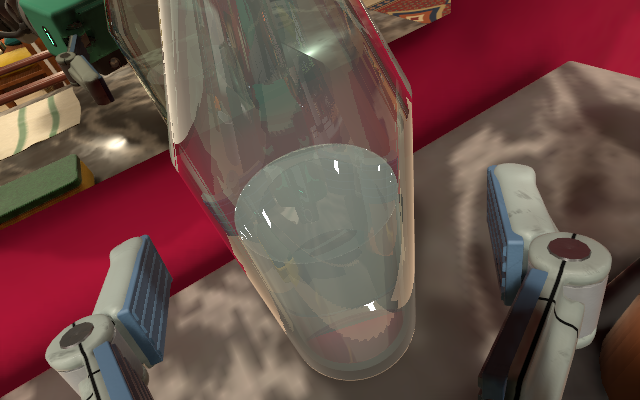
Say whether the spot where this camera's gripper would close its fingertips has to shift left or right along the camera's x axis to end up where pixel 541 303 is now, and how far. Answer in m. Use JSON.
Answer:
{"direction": "right", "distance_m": 0.044}

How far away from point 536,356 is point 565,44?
459 millimetres

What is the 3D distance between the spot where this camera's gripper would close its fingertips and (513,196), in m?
0.06

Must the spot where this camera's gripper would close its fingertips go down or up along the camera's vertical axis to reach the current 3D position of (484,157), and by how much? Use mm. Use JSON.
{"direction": "up", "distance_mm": 47}

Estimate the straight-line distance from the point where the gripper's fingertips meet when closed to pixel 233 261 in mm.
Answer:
168

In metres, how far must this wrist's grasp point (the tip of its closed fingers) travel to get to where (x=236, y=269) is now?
0.16

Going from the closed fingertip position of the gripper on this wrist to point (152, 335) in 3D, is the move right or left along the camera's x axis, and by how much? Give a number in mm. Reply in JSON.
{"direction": "left", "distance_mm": 47}

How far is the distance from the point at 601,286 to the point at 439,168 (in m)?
0.24

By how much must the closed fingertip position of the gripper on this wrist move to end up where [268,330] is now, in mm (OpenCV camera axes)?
(-32, 74, 102)

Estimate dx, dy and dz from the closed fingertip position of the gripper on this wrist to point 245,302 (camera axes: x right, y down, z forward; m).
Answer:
(-0.051, 0.061, 0.121)

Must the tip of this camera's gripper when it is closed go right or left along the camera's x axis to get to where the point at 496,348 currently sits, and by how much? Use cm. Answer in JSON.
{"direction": "right", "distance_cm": 3.2}

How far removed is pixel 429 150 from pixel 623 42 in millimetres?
368

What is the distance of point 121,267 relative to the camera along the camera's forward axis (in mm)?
111

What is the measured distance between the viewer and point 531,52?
37.1cm

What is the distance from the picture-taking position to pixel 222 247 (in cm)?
29.5

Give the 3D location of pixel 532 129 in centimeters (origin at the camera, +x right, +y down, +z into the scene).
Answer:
(18.8, -6.2, 31.1)

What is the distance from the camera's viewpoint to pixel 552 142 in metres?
0.29

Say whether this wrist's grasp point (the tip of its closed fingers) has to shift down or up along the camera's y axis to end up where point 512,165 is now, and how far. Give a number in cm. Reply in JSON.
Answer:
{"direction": "up", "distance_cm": 2.2}

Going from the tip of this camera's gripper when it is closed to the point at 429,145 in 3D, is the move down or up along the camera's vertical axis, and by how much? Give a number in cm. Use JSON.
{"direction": "up", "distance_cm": 6.1}

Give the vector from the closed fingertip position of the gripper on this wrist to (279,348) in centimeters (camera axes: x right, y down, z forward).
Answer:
(-2.4, 8.1, 9.2)
